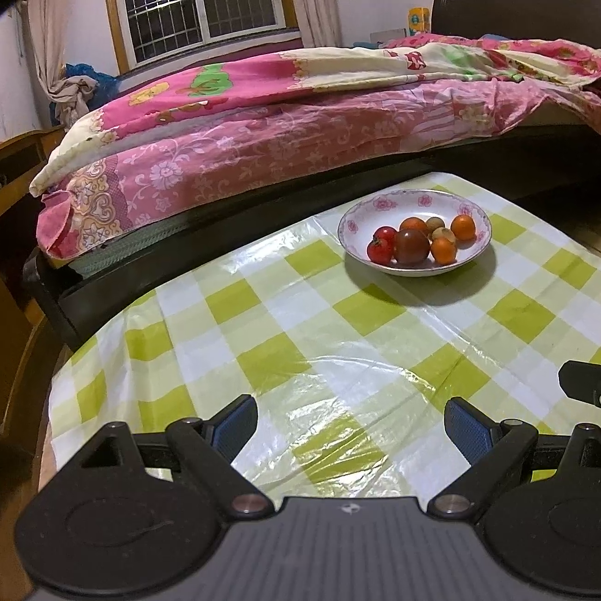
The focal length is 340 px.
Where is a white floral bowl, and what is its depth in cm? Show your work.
Position in the image: (479, 222)
Opposite edges: (337, 233), (491, 233)
Span in pixels = 491 - 337 = 154 px
True span ≈ 17.9 cm
Depth = focal length * true span / span in pixels = 340 * 17.9 / 154 = 39.5 cm
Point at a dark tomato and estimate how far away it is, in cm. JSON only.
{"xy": [412, 246], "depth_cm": 35.0}
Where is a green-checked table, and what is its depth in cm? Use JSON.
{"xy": [273, 352], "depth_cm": 31.9}
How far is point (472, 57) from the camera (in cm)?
58.1
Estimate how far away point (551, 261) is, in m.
0.356
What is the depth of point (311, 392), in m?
0.282
